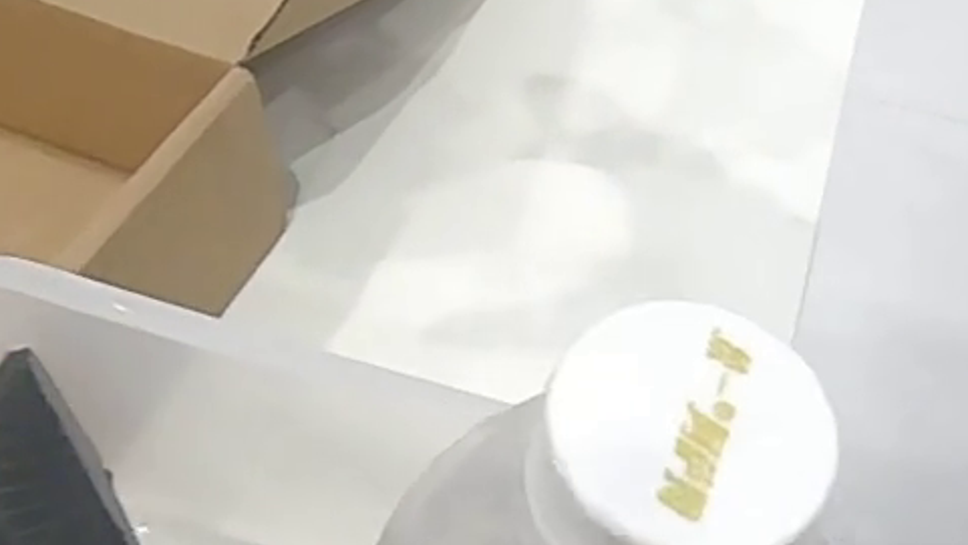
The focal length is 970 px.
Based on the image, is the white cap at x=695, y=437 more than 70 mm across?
No
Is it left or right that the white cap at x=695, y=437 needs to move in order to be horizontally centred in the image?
Left
